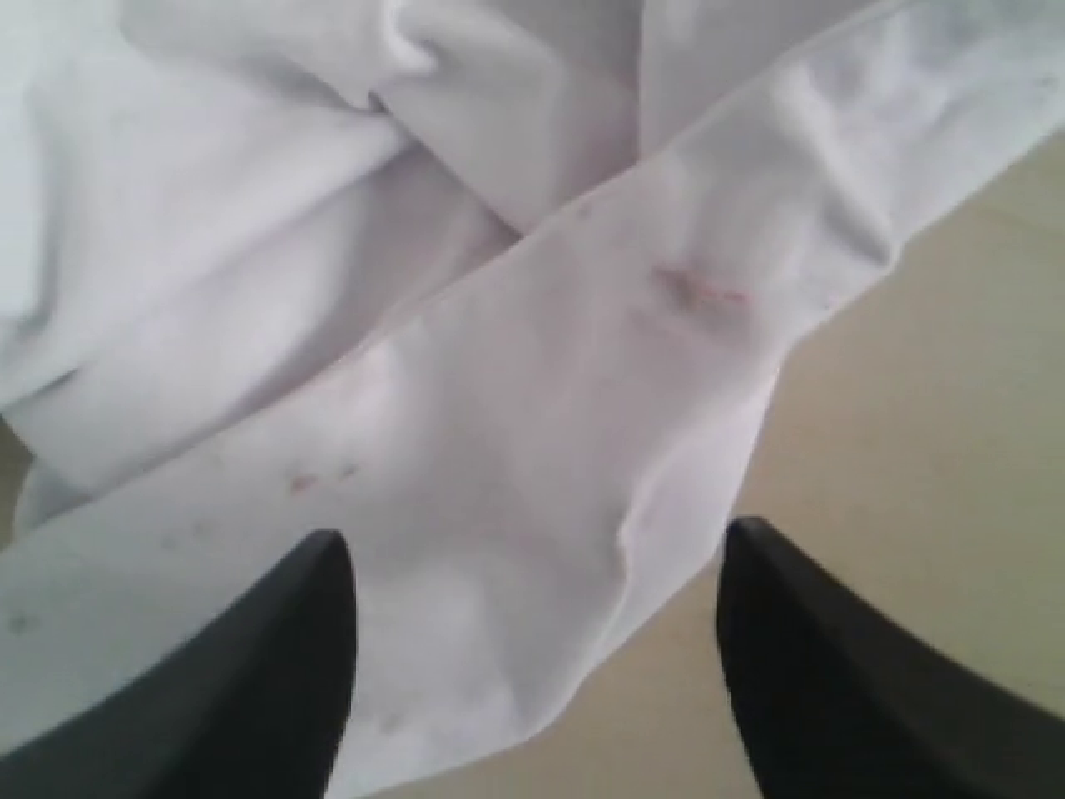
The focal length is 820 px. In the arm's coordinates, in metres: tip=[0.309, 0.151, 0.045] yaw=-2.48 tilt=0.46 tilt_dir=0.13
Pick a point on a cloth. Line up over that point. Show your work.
Cloth: at (253, 345)
Where the gripper would land: (635, 499)
Error right in the picture ≈ -0.076 m
Error up in the picture ≈ 0.029 m
Picture right, in the arm's axes = (cos(yaw), sin(yaw)) = (cos(-2.48), sin(-2.48)) = (-0.789, -0.614)
Picture up, in the arm's axes = (-sin(yaw), cos(yaw)) = (0.614, -0.789)
Move = error right × picture right + error up × picture up = -0.076 × (-0.789, -0.614) + 0.029 × (0.614, -0.789) = (0.078, 0.024) m
Goal = tip + move = (0.309, 0.151) + (0.078, 0.024) = (0.387, 0.175) m
Length of the move = √(0.078² + 0.024²) = 0.082 m
Lined up before moving (within 0.02 m)? 0.082 ≥ 0.02, so no
